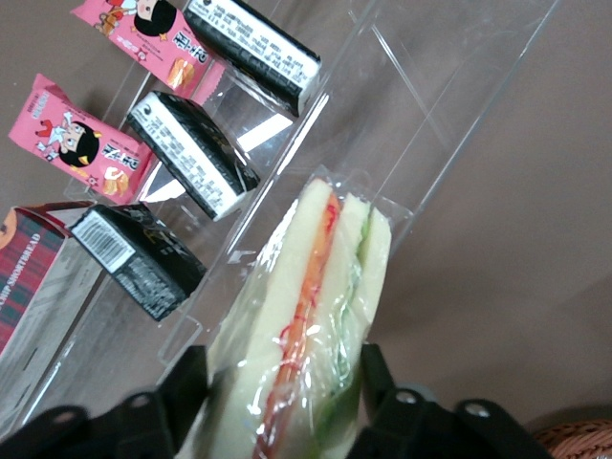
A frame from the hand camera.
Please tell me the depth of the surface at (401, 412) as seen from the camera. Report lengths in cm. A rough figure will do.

10 cm

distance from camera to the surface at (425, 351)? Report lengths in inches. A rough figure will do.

14 in

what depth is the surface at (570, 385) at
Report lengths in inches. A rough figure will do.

14 in

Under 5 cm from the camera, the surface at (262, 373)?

No

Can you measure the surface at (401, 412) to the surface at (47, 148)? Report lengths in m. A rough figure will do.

0.31 m

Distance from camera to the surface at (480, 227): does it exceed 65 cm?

No

